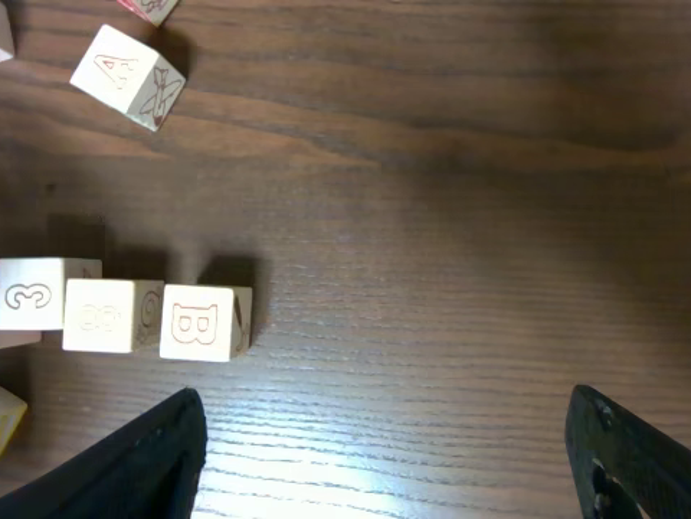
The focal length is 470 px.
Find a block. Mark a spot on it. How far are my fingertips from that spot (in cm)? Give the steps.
Where the fingertips would meet: pixel (376, 429), depth ≈ 9.5 cm
Block: pixel (124, 72), depth ≈ 19.9 cm
Forward = object depth - fingertip depth = 19.9 - 9.5 = 10.4 cm
Right of the fingertips ≈ -10.9 cm
Down from the fingertips ≈ -11.4 cm
Straight-line distance = √(forward² + right² + down²) = √(10.4² + (-10.9)² + (-11.4)²) = 18.9 cm
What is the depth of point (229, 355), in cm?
19.3
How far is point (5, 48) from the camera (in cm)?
22.6
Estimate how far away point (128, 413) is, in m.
0.22
